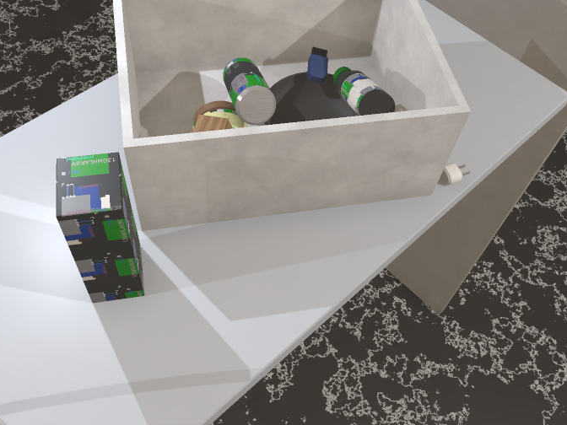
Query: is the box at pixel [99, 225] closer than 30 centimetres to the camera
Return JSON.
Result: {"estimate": false}
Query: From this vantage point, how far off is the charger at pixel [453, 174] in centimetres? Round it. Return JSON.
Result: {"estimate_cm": 87}
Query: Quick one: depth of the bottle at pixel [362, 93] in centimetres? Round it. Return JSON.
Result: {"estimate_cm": 80}
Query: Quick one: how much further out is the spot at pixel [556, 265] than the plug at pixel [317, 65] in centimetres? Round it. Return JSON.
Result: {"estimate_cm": 102}
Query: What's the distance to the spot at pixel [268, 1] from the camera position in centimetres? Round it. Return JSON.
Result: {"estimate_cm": 90}
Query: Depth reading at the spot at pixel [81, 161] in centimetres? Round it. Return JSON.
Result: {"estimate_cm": 62}
